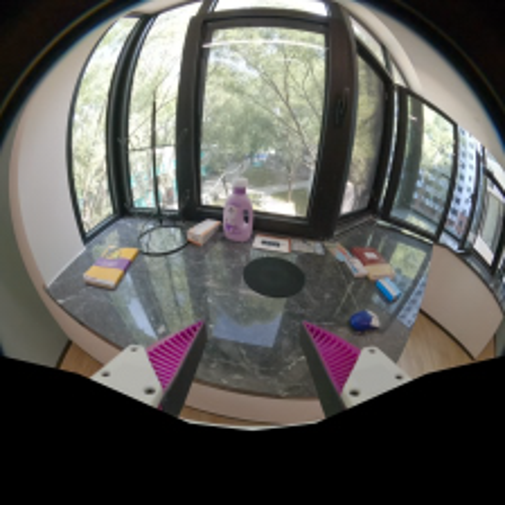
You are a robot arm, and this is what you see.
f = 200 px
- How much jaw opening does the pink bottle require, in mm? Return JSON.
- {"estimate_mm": 113}
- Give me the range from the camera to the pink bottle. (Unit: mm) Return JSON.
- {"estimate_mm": 829}
